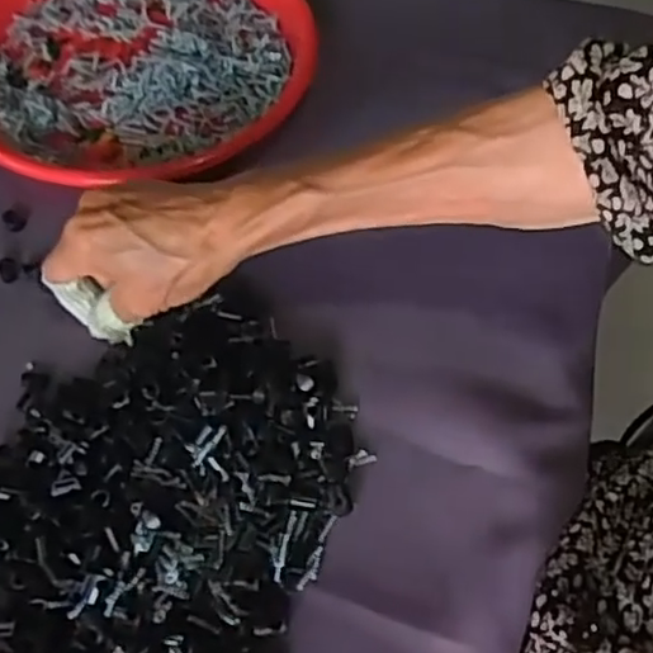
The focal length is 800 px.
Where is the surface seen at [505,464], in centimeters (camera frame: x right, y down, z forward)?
(8.9, 6.9, 39.7)

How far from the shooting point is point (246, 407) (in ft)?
1.314

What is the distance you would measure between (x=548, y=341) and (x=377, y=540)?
14.6 cm

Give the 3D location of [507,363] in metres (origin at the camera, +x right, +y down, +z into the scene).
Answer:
(0.098, 0.020, 0.431)

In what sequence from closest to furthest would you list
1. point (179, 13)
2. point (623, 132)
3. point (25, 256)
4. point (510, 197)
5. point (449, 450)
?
point (623, 132) < point (510, 197) < point (449, 450) < point (25, 256) < point (179, 13)

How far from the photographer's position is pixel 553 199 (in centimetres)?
35.8

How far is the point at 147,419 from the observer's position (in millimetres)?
398

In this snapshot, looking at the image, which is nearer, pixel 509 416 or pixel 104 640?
pixel 104 640

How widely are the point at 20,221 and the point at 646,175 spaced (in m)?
0.357

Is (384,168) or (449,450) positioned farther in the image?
(449,450)

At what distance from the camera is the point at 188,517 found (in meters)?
0.385

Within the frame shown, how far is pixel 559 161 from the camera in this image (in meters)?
0.344

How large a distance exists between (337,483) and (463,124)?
0.178 m

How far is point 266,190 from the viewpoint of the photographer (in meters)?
0.376

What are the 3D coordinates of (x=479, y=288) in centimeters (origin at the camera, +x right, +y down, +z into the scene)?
(8.8, -2.2, 45.9)

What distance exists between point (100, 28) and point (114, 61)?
42 mm

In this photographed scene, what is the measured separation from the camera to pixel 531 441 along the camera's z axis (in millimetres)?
402

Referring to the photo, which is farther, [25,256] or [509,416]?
[25,256]

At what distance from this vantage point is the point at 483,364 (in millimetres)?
431

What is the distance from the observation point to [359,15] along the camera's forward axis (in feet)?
1.865

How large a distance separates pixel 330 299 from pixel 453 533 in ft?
0.484

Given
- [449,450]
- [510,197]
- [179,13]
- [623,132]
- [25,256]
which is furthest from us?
[179,13]

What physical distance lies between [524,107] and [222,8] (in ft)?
1.038
